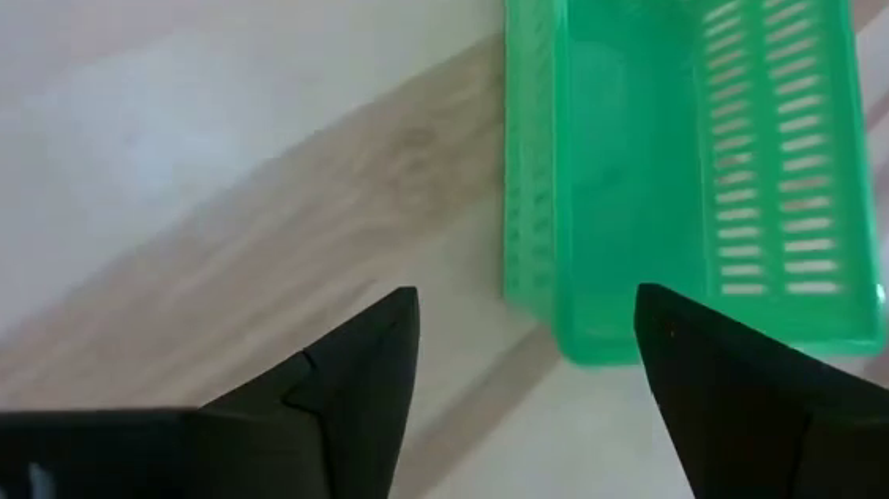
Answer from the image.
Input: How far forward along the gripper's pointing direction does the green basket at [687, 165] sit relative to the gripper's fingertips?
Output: 109 mm
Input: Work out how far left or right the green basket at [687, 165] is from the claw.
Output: right: 75 mm
